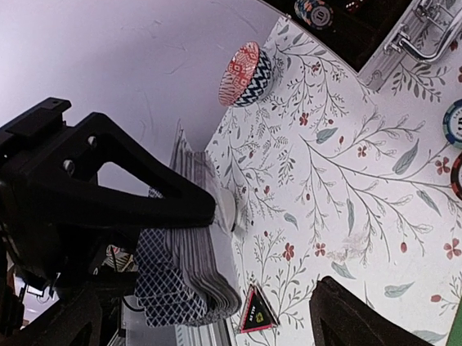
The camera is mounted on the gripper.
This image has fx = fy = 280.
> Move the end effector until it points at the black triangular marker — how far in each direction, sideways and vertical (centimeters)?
6 cm right, 20 cm down
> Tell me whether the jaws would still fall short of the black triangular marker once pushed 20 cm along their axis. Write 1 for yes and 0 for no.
0
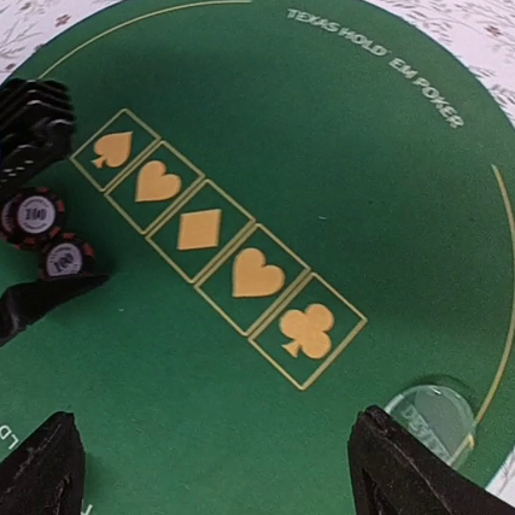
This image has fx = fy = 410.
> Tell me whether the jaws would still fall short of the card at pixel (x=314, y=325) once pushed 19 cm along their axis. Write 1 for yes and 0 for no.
0
